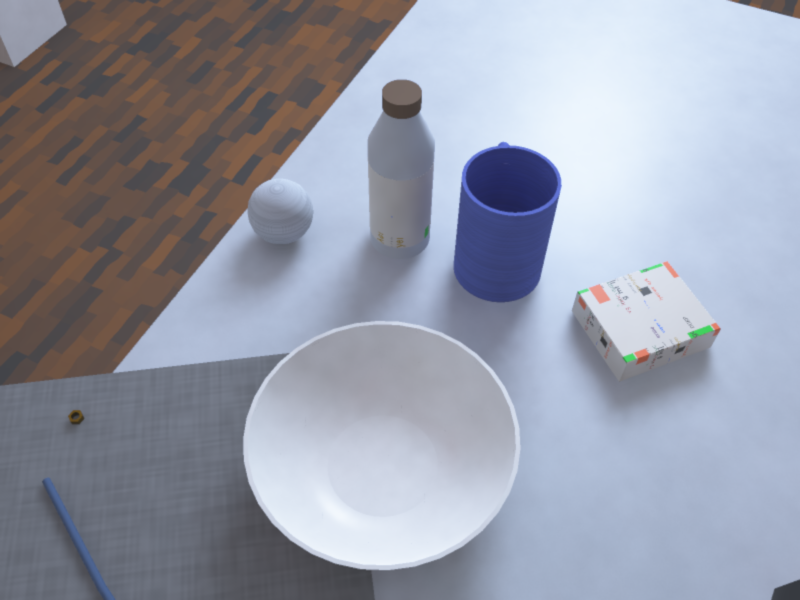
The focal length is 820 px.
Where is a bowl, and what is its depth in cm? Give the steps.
Position in the image: (381, 445)
Opposite edges: (243, 445), (519, 445)
Size in the image = 519 - 243 = 276 px
True size ≈ 18.6 cm
Depth = focal length · true size / size in the image = 820 · 18.6 / 276 = 55.3 cm
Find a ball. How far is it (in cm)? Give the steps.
Position in the image: (280, 211)
Opposite edges: (247, 211), (312, 211)
Size in the image = 312 - 247 = 65 px
True size ≈ 5.5 cm
Depth = focal length · true size / size in the image = 820 · 5.5 / 65 = 69.4 cm
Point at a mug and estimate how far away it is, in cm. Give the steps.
Position in the image: (501, 239)
Opposite edges: (484, 299), (519, 146)
Size in the image = √((519 - 484)² + (299 - 146)²) = 157 px
True size ≈ 12.9 cm
Depth = focal length · true size / size in the image = 820 · 12.9 / 157 = 67.4 cm
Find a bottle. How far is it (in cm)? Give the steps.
Position in the image: (400, 173)
Opposite edges: (368, 169), (433, 169)
Size in the image = 433 - 368 = 65 px
True size ≈ 5.1 cm
Depth = focal length · true size / size in the image = 820 · 5.1 / 65 = 64.3 cm
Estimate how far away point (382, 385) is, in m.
0.624
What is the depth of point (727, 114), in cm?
84.0
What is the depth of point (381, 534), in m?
0.558
